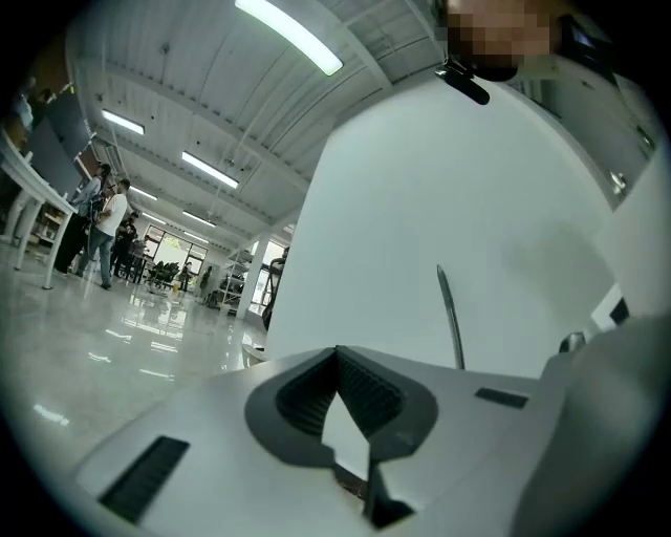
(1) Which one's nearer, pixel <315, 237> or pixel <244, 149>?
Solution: Pixel <315, 237> is closer.
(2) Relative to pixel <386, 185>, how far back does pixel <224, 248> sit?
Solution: Estimated 4.7 meters.
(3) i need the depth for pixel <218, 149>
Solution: I'd estimate 2.2 meters.
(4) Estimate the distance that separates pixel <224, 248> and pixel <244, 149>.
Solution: Just about 4.4 meters.
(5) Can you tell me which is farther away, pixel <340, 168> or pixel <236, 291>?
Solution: Pixel <236, 291> is the more distant one.
